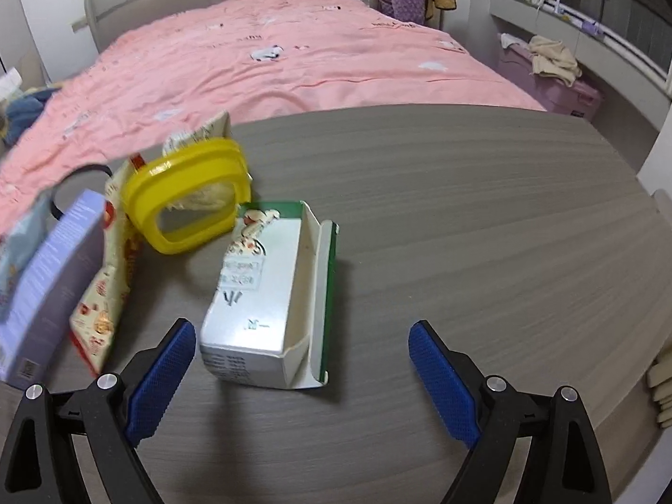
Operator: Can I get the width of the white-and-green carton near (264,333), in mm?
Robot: 50 millimeters
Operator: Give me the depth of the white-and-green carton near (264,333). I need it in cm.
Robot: 11 centimeters
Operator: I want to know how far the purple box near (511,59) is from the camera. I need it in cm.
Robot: 111 centimeters
